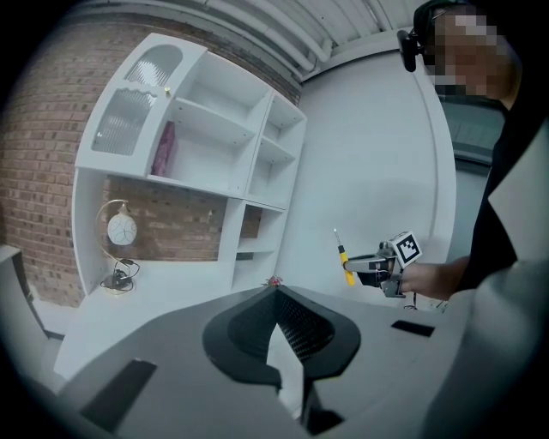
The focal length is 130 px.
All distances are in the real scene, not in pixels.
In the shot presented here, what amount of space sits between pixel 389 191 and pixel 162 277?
129.8cm

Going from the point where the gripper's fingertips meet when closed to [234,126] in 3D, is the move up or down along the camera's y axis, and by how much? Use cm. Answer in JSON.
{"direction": "up", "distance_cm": 48.8}

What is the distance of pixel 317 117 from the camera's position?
2.889 ft

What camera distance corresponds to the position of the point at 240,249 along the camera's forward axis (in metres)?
0.644

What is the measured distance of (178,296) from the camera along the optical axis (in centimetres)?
47.9

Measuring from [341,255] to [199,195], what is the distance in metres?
0.810

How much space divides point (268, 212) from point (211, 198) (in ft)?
1.296

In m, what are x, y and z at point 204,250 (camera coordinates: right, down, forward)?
(-0.484, 0.213, 0.814)

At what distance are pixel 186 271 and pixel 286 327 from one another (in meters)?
0.813

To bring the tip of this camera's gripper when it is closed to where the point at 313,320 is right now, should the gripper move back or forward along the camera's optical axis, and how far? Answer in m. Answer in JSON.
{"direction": "back", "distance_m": 0.047}

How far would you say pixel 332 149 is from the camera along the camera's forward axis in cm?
78.1

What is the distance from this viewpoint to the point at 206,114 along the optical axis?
16.56 inches

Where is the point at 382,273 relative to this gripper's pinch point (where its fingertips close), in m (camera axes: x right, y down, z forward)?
(0.263, 0.083, 0.147)

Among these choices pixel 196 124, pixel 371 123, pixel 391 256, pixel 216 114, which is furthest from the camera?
pixel 371 123

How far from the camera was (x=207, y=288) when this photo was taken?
610mm

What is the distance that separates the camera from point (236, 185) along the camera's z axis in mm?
654

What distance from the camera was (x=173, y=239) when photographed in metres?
0.671

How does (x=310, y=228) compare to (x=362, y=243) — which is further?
(x=310, y=228)

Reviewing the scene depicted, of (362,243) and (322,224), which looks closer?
(362,243)

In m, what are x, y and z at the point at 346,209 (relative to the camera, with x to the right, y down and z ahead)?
(0.416, -0.060, 0.687)

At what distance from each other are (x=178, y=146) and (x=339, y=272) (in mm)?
1135

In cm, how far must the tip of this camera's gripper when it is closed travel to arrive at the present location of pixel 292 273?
89.3

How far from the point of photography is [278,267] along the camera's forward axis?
3.402ft

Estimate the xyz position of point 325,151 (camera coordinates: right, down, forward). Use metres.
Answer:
(0.359, -0.488, 0.818)

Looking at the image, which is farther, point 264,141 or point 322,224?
point 322,224

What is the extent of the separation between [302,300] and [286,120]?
1.044m

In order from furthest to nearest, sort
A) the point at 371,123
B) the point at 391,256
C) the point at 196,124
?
1. the point at 371,123
2. the point at 196,124
3. the point at 391,256
